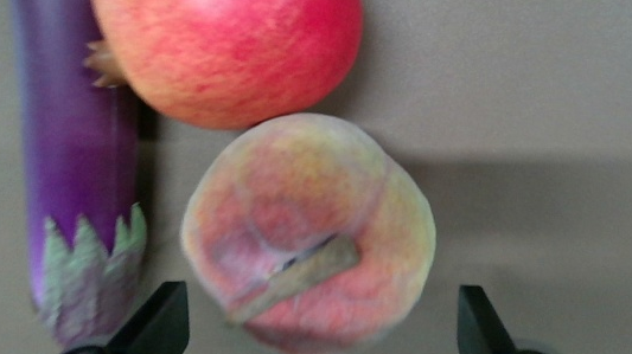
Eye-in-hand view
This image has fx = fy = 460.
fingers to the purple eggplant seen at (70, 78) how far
The gap is 11.5 cm.

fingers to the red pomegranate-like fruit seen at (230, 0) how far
The gap is 10.6 cm.

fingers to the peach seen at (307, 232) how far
The gap is 5.5 cm.

